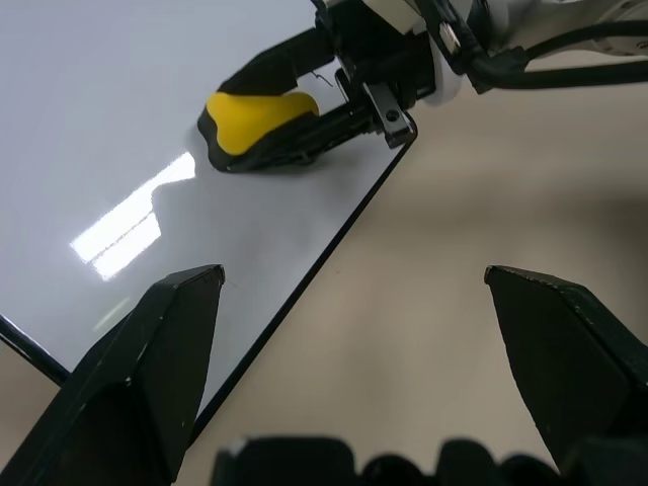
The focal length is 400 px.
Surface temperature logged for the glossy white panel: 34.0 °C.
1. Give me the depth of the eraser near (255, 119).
It's 20.1 cm away.
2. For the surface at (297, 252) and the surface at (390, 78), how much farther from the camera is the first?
Around 3.2 cm deeper.
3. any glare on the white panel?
Yes, there's a bright reflection on its left side.
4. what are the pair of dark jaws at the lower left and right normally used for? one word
Gripping
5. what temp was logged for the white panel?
34.0 °C
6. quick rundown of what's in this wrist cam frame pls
A glossy white panel with a dark edge lies on a beige surface. Another robot arm reaches in from the top right, with a yellow and black piece at its end over the panel. Two dark jaws are visible in the foreground.
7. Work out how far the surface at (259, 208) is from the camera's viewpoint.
20.9 cm or so.
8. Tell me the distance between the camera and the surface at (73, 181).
16.3 cm, roughly.
